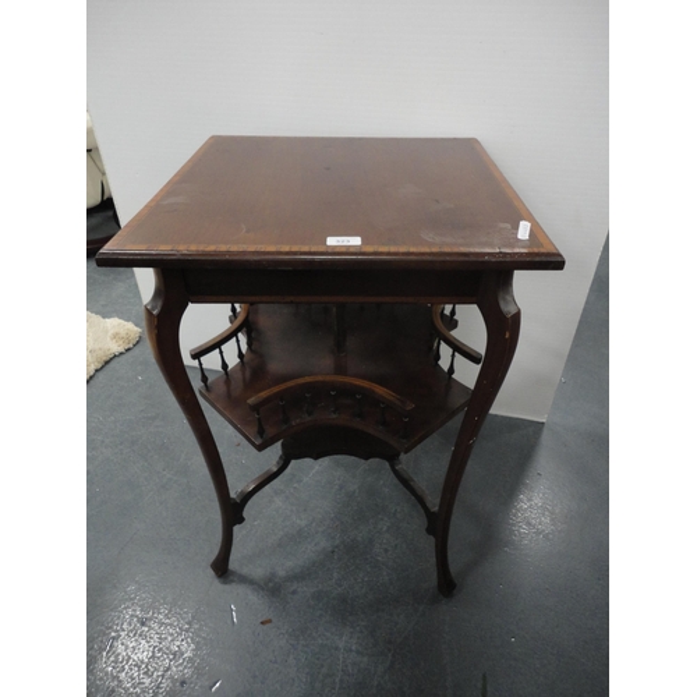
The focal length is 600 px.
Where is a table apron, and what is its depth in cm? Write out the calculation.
Pixel: (331, 286)
Endpoints: (186, 283), (478, 286)
Span in pixels = √((478 - 186)² + (286 - 283)²) = 292 px
Actual span ≈ 29.3 cm
Depth = focal length · actual span / span in pixels = 600 · 29.3 / 292 = 60.2 cm
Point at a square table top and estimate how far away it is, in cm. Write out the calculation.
Pixel: (335, 202)
Endpoints: (101, 253), (523, 207)
Span in pixels = √((523 - 101)² + (253 - 207)²) = 424 px
Actual span ≈ 44.5 cm
Depth = focal length · actual span / span in pixels = 600 · 44.5 / 424 = 63.0 cm
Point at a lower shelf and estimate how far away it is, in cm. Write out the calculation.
Pixel: (317, 354)
Endpoints: (200, 391), (467, 388)
Span in pixels = √((467 - 200)² + (391 - 388)²) = 267 px
Actual span ≈ 37.3 cm
Depth = focal length · actual span / span in pixels = 600 · 37.3 / 267 = 83.8 cm
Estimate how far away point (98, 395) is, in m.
1.239
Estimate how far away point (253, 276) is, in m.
0.592
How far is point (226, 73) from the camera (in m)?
0.904
